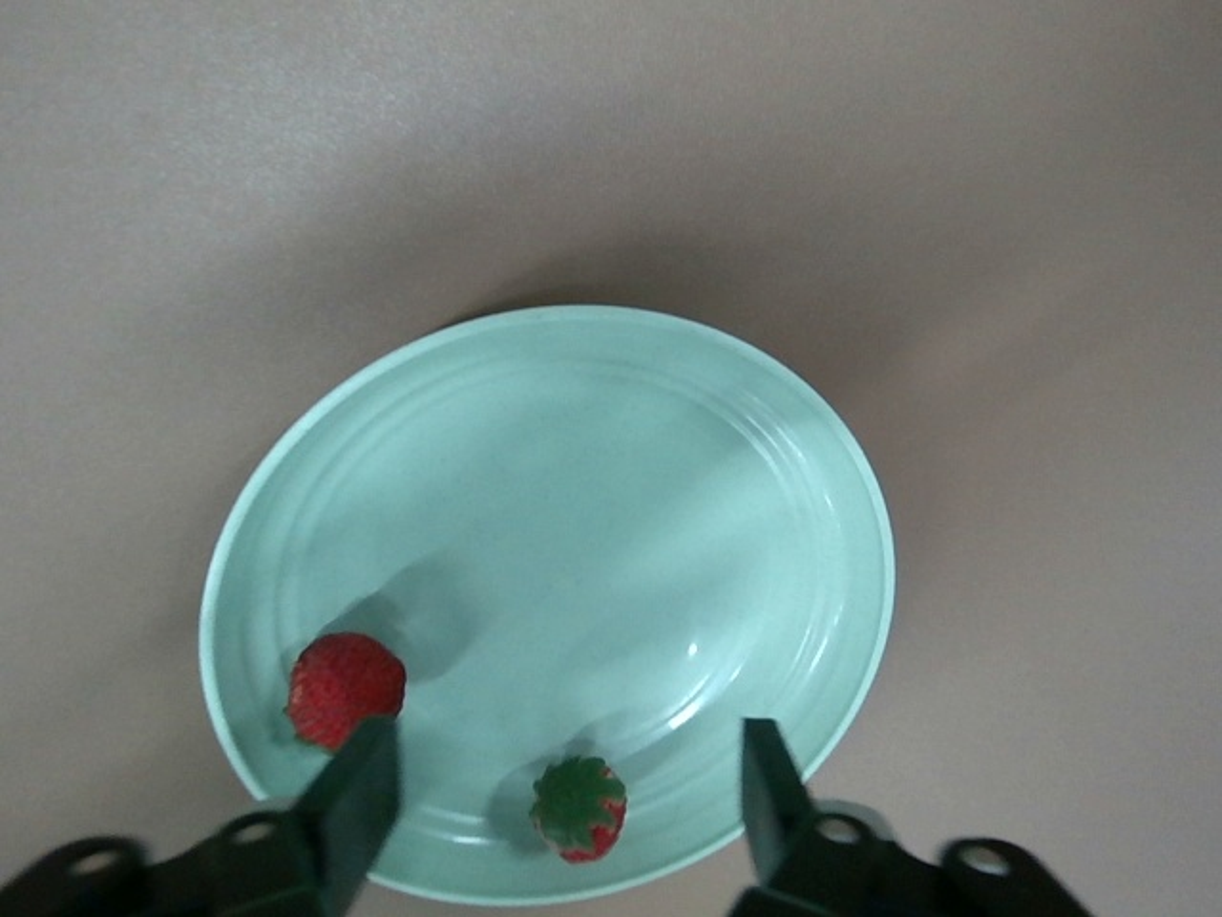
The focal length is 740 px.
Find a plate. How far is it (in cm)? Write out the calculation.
Position in the image: (554, 478)
Opposite edges: (201, 606), (892, 606)
Span in the image = 892 − 201 = 691 px
Real span ≈ 19.3 cm
Depth = focal length × real span / span in the image = 740 × 19.3 / 691 = 20.7 cm
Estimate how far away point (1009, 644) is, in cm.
28.1
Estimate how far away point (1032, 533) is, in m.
0.27
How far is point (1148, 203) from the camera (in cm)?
22.7
